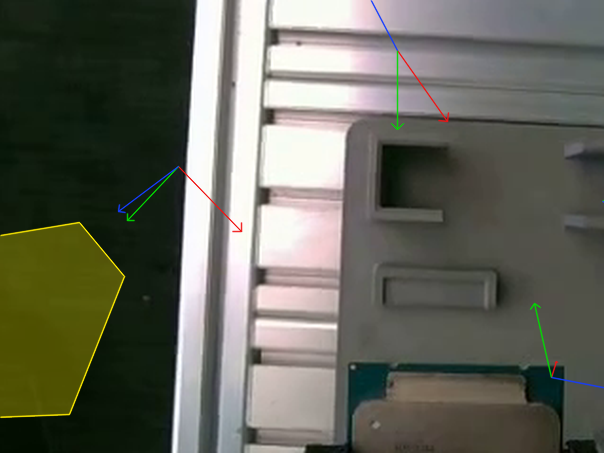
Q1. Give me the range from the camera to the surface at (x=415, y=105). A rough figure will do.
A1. The surface at (x=415, y=105) is at a depth of 370 millimetres.

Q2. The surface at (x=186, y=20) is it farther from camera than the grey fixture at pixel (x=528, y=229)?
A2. Yes.

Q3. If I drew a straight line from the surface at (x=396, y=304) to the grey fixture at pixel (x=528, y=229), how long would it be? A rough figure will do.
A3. Straight-line distance, the surface at (x=396, y=304) to the grey fixture at pixel (x=528, y=229): 74 millimetres.

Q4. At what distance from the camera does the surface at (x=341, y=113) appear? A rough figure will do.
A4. From where the picture was taken, the surface at (x=341, y=113) is about 378 millimetres away.

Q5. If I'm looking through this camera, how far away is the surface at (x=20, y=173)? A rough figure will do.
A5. The camera depth at the surface at (x=20, y=173) is 1307 millimetres.

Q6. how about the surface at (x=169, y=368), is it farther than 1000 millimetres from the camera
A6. Yes.

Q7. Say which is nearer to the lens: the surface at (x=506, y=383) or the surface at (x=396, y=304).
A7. For the surface at (x=506, y=383) versus the surface at (x=396, y=304), closer to the camera is the surface at (x=506, y=383).

